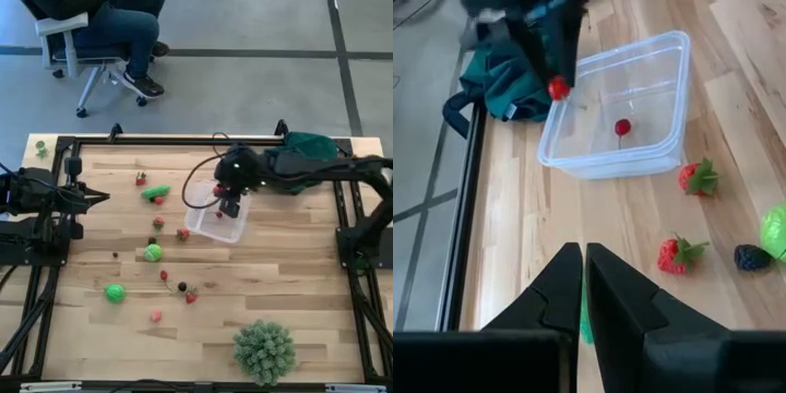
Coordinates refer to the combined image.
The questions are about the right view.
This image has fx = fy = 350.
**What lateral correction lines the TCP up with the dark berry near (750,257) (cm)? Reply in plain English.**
Laterally, the dark berry near (750,257) lies away from the gripper tips by 15 centimeters to the right.

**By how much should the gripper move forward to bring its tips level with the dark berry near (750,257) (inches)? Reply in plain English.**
Along the tool axis, the dark berry near (750,257) sits beyond the tool tip by 6 inches.

